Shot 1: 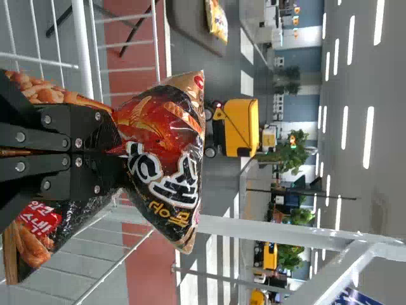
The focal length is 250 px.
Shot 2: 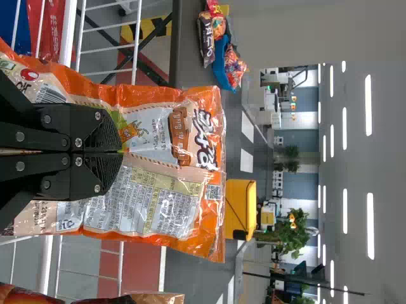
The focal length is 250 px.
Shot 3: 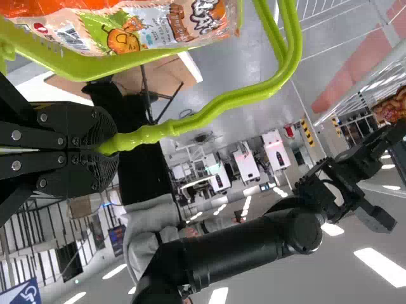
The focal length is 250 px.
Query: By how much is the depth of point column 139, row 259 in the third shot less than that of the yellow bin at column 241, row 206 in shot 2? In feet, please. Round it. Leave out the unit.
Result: 6
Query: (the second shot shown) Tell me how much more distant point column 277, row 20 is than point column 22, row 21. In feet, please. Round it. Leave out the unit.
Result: 4
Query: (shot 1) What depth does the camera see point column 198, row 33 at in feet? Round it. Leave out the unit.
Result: 4
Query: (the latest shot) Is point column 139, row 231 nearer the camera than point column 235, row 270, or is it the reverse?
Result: point column 235, row 270
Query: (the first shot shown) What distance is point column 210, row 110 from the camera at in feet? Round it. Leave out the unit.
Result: 11
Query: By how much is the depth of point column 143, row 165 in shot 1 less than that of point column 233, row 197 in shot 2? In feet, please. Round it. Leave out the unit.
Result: 10
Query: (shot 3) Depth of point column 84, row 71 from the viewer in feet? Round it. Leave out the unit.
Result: 1
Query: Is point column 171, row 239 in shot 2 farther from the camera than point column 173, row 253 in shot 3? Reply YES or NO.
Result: NO.
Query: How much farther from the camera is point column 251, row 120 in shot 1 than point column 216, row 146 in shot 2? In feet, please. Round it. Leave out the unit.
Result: 10
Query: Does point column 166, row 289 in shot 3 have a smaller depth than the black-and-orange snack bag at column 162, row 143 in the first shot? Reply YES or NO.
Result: NO.
